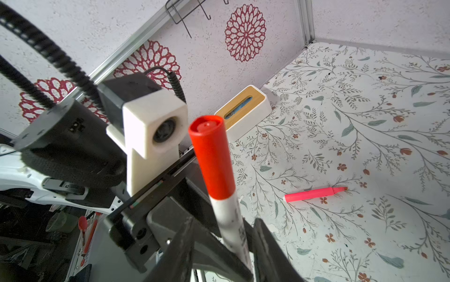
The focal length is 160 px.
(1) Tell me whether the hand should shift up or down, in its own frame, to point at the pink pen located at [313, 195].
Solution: down
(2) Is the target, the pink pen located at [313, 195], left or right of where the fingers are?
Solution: right
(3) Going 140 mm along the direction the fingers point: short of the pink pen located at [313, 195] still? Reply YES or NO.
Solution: YES
